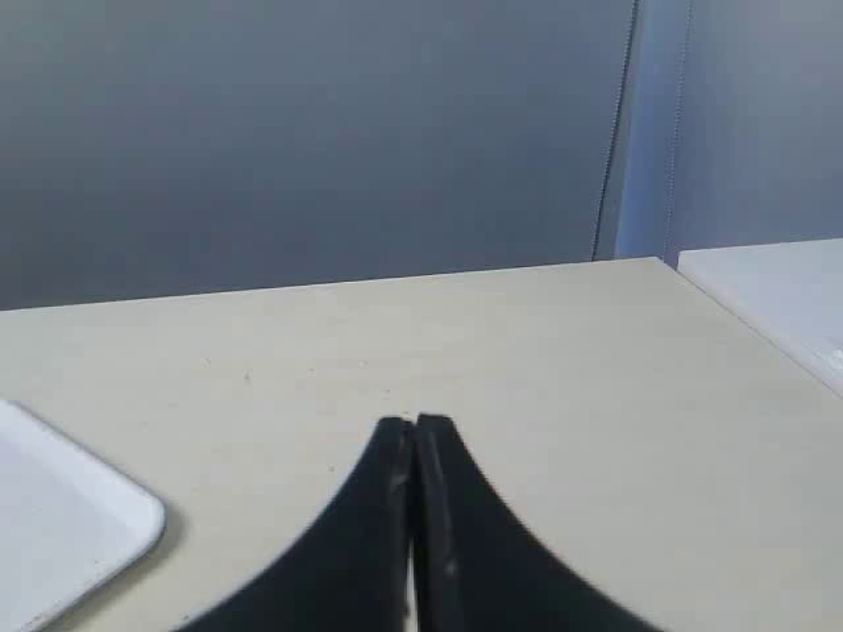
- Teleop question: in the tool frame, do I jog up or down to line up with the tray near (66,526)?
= down
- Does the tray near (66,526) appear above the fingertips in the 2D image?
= no
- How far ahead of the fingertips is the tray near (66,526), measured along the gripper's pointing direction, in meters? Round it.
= 0.22
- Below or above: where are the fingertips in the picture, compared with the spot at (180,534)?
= above
